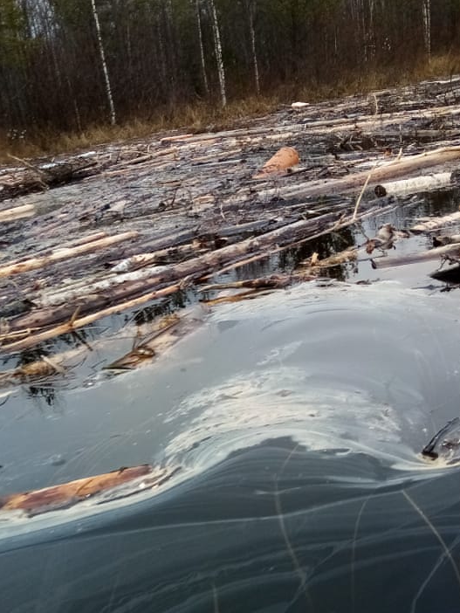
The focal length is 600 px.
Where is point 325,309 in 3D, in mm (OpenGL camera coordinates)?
(527, -20, -3390)

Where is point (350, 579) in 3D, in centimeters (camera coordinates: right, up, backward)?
(33, -74, -162)

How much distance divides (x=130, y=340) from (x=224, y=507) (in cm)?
157

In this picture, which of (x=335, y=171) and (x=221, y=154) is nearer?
(x=335, y=171)

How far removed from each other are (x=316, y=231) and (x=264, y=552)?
3427mm

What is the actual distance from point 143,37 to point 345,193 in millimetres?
20055

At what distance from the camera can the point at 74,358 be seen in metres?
3.21

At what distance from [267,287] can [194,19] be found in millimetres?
24909

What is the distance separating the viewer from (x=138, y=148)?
11.7 m

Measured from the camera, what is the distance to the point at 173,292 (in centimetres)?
391

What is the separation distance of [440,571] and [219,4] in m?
27.8

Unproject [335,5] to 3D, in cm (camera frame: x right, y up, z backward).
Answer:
(408, 1168, -2445)

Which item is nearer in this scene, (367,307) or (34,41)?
(367,307)

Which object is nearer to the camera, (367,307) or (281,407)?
(281,407)

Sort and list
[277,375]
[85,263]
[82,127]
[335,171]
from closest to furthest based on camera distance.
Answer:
[277,375]
[85,263]
[335,171]
[82,127]

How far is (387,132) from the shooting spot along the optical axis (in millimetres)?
9676

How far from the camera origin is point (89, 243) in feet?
16.3

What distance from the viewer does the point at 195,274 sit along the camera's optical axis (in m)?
4.11

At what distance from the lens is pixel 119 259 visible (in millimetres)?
4588

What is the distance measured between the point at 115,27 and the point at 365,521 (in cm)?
2378

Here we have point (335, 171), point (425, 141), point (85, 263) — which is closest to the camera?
point (85, 263)

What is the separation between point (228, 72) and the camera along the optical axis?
25.5 meters

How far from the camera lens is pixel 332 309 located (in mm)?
3376
